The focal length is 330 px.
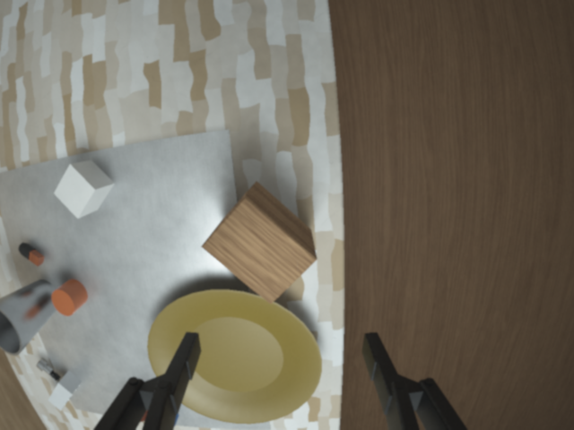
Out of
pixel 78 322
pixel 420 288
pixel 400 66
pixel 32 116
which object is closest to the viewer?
pixel 32 116

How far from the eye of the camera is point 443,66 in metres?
0.894

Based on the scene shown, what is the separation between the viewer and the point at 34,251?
1.039ft

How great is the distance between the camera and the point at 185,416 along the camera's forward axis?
38.0cm

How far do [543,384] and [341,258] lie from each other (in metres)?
1.803

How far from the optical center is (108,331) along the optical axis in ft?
1.144

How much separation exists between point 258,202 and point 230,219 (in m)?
0.026

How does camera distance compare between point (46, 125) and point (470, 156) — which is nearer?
point (46, 125)

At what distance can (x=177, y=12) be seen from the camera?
0.869 feet

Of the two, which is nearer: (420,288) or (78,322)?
(78,322)

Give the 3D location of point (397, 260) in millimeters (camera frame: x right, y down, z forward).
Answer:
(368, 150, 1049)

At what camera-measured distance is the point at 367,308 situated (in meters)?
1.094

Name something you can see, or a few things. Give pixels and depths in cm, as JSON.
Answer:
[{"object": "bolt", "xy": [47, 368], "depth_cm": 36.0}, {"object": "cube", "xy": [83, 188], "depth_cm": 26.7}, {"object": "plug", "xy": [30, 253], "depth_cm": 31.1}, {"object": "cylinder", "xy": [69, 297], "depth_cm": 30.5}, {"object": "cup", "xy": [21, 313], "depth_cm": 26.4}, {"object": "plate", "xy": [239, 356], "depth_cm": 34.6}]

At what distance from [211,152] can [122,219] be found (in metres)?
0.120

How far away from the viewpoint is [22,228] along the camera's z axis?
31.9cm

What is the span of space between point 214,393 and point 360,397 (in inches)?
42.22

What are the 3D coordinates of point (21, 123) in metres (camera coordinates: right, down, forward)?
(-0.310, -0.109, 0.289)

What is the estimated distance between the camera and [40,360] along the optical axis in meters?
0.357
